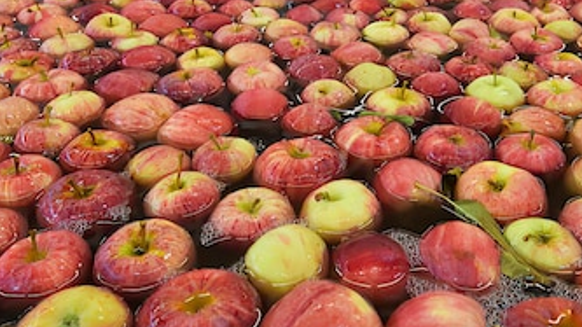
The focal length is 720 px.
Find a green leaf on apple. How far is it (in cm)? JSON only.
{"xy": [497, 235], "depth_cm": 44.4}
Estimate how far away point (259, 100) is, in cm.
60.3
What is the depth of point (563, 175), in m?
0.522
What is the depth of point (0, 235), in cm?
44.1
